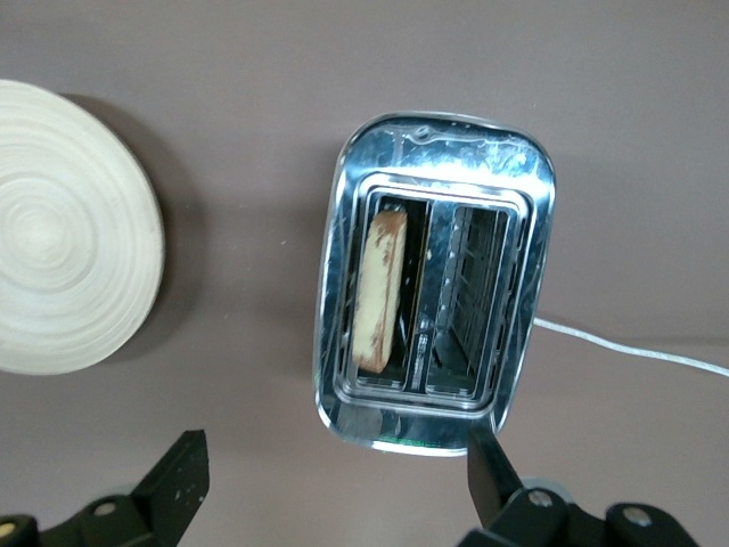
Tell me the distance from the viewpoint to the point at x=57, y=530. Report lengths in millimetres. Maybe 104 mm.
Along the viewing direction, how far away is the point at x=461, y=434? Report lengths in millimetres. The depth is 331 mm.
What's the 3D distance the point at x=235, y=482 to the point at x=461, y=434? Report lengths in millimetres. Around 355 mm.
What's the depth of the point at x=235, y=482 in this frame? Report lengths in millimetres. It's about 553 mm away.
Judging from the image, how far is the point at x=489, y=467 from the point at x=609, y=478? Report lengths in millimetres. I get 536 mm.
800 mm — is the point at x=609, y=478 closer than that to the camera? yes
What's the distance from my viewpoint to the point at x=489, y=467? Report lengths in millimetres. Close to 121 mm.
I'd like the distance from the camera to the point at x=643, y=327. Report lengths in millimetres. Approximately 498 mm.
